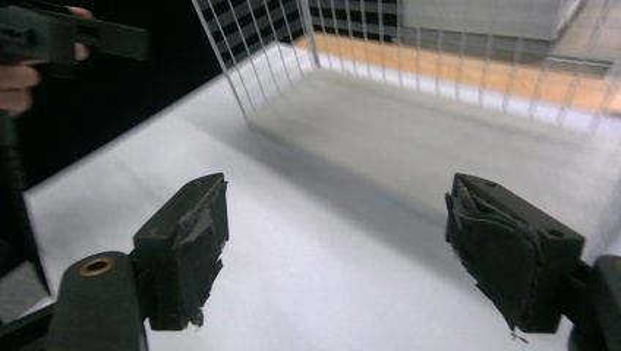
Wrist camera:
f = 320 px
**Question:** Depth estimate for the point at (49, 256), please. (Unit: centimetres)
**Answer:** 34.0 centimetres

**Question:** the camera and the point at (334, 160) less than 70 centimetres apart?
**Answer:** Yes

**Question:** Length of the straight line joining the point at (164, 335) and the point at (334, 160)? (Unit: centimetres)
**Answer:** 22.5 centimetres

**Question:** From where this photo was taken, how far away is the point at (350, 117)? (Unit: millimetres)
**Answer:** 390 millimetres

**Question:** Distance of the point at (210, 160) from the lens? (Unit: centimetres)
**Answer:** 39.5 centimetres

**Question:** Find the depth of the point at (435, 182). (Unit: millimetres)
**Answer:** 297 millimetres

